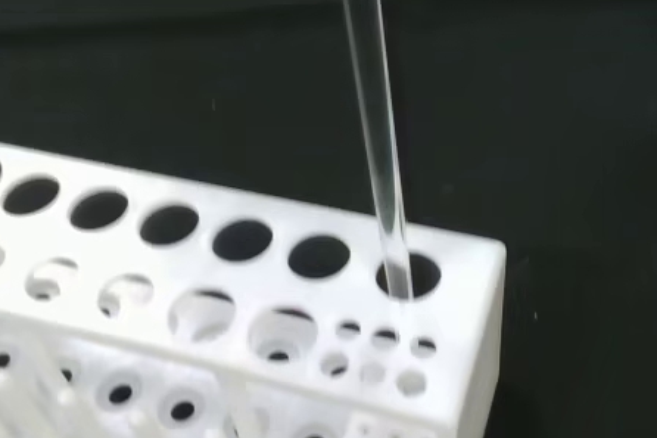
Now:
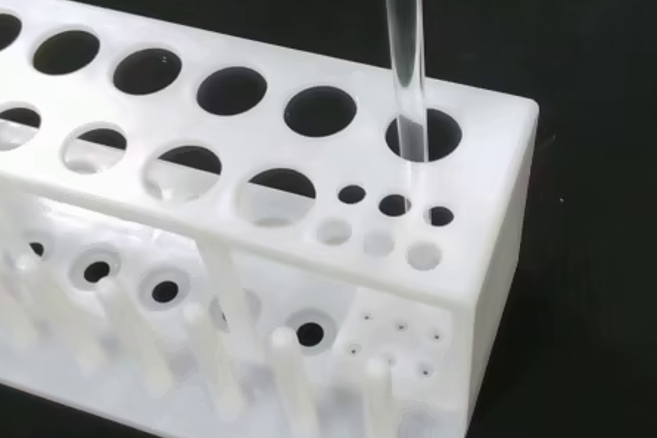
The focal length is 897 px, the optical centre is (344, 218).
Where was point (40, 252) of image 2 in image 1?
[69, 378]
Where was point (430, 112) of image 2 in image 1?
[412, 257]
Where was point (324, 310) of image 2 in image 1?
[327, 424]
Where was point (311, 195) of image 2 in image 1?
[311, 317]
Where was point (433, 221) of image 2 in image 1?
[419, 352]
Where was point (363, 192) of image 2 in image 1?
[357, 327]
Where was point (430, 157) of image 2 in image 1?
[415, 294]
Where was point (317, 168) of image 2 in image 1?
[318, 307]
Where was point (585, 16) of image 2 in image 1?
[548, 147]
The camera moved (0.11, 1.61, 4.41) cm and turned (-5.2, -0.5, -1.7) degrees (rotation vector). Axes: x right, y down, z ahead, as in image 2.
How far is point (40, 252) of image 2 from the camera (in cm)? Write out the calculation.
In image 1: (69, 378)
Lens distortion: small
With the camera's turn undone = (69, 378) rotated by (5.2, 0.5, 1.7) degrees = (77, 287)
Parallax in x = 77 - 40 = 37 px
Pixels from centre = 77 - 344 = -267 px
Depth = (focal length * move right - pixels from centre * move ahead) / parallax = (897 * 0.11 - (-267) * 4.41) / 37 = (98.67 - (-1177.47)) / 37 = 1276.14 / 37 = 34.5 cm
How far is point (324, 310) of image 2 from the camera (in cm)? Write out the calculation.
In image 1: (327, 424)
Lens distortion: small
With the camera's turn undone = (327, 424) rotated by (5.2, 0.5, 1.7) degrees = (330, 339)
Parallax in y = 339 - 310 = 29 px
Pixels from centre = 339 - 218 = 121 px
Depth = (focal length * move down - pixels from centre * move ahead) / parallax = (897 * 1.61 - 121 * 4.41) / 29 = (1444.17 - 533.61) / 29 = 910.56 / 29 = 31.4 cm
